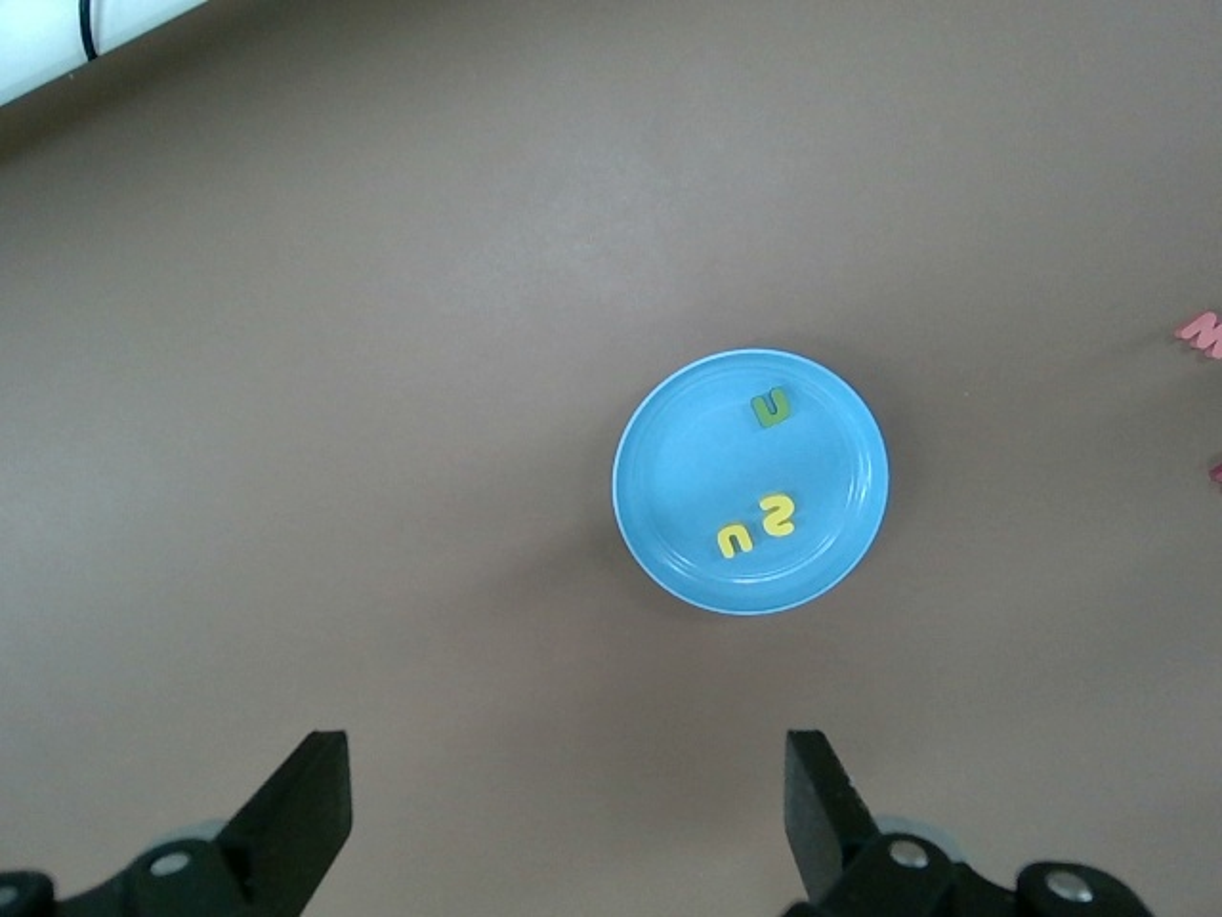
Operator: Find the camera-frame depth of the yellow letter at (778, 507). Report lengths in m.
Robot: Approximately 0.549 meters.
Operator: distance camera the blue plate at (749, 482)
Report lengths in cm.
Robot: About 55.0 centimeters.
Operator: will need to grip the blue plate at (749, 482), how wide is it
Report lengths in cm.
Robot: The blue plate at (749, 482): about 19.6 centimeters.
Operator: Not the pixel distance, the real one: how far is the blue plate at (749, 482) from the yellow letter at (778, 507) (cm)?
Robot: It's about 2.8 centimeters.
